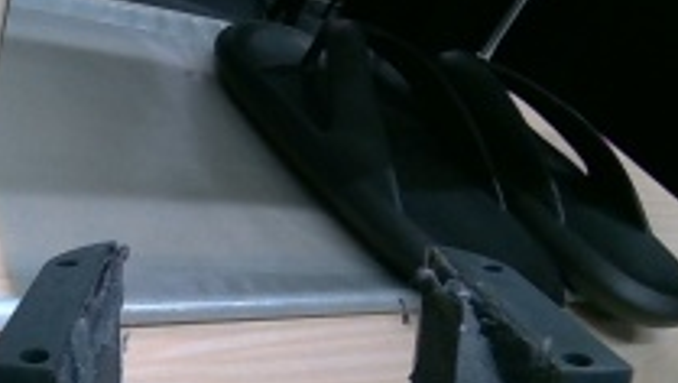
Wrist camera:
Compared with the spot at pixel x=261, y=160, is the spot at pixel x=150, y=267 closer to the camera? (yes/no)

yes

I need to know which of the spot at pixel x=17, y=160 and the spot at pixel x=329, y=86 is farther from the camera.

the spot at pixel x=329, y=86

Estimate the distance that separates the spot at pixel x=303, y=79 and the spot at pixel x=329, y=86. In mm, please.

34 mm

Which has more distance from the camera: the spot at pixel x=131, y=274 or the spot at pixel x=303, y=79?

the spot at pixel x=303, y=79

